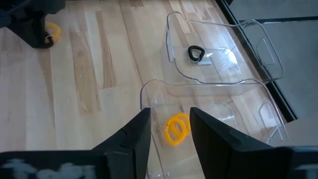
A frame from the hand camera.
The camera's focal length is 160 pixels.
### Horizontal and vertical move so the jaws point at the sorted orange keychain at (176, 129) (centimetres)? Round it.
In the plane at right angles to the fingers, the tool must move to align with the sorted orange keychain at (176, 129) by 3 centimetres to the right and 14 centimetres down.

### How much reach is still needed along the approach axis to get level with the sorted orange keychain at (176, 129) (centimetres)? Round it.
Along the gripper's pointing direction, the sorted orange keychain at (176, 129) lies ahead of the fingertips by 19 centimetres.

